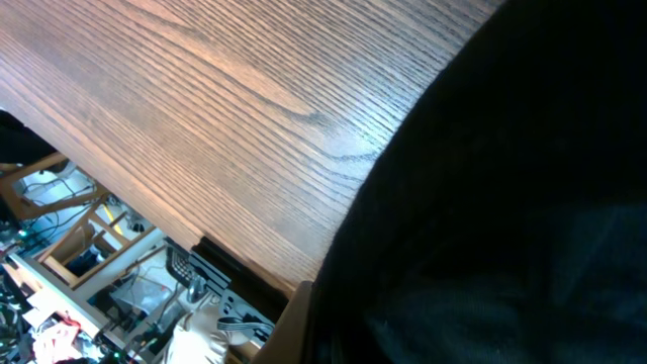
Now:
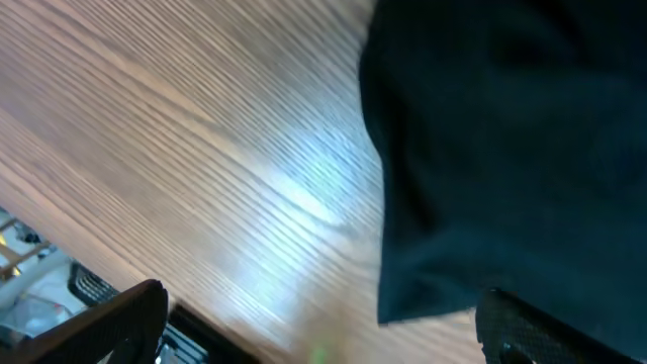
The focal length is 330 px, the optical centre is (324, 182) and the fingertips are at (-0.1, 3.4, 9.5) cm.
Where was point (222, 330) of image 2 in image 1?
[242, 259]
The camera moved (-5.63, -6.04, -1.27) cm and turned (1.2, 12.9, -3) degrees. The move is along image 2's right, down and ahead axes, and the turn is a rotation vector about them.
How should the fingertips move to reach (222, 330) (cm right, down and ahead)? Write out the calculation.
Match in image 1: (242, 259)
Lens distortion: small
Corrected for the turn = (242, 259) rotated by (-1.2, -12.9, 3) degrees = (152, 267)
Shift in x = 152 - 222 = -70 px
Pixels from centre = 152 - 324 = -172 px
Depth = (focal length * move right - pixels from centre * move ahead) / shift = (330 * (-5.63) - (-172) * (-1.27)) / (-70) = (-1857.9 - 218.44) / (-70) = -2076.34 / (-70) = 29.7 cm
Right of the camera = (x - centre x) * depth / focal length = (222 - 324) * 29.7 / 330 = -9.2 cm
Down from the camera = (y - centre y) * depth / focal length = (330 - 182) * 29.7 / 330 = 13.3 cm
Offset = (right, down, depth) - fingertips = (-9.2, 13.3, 29.7) - (-0.1, 3.4, 9.5) = (-9.1, 9.9, 20.2) cm
Between the fingers? no
